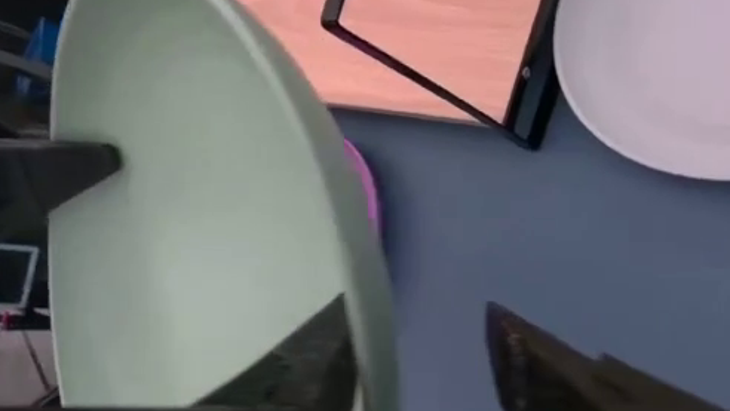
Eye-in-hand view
farther from camera: the spot at (620, 192) than the spot at (100, 226)?
Options: No | Yes
Answer: Yes
please estimate depth for the spot at (112, 239)
Options: 0.201 meters | 0.042 meters | 0.092 meters
Answer: 0.201 meters
The spot at (536, 33) closer than 0.5 meters to the lens?
Options: No | Yes
Answer: Yes
Quick one: depth of the spot at (692, 43)?
Options: 0.805 meters | 0.455 meters | 0.146 meters | 0.258 meters
Answer: 0.258 meters
Roughly how far is the spot at (100, 226) from the spot at (570, 373) in the actual scene?
Options: 0.100 meters | 0.051 meters | 0.196 meters | 0.386 meters
Answer: 0.196 meters
Camera-to-spot at (165, 248) range?
Options: 0.187 meters | 0.313 meters
Answer: 0.187 meters
Estimate the true distance between the spot at (620, 192) and the spot at (692, 43).
Options: 0.085 meters | 0.168 meters
Answer: 0.085 meters
